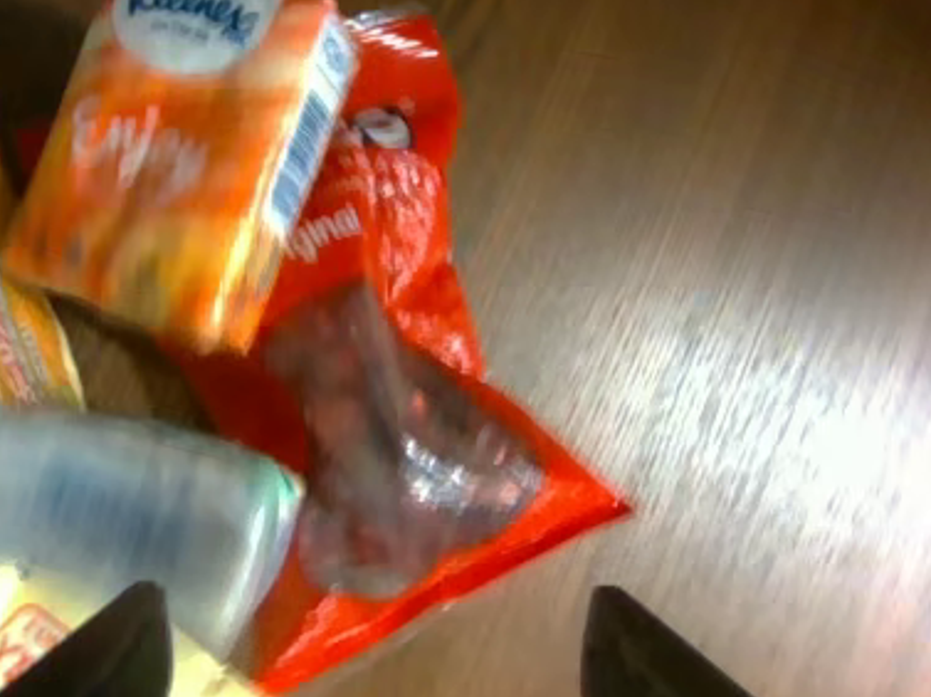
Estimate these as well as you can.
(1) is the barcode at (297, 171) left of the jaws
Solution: Yep
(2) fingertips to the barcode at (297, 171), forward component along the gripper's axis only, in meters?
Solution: 0.103 m
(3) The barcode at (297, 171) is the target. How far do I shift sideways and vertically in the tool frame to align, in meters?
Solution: 0.017 m to the left and 0.030 m up
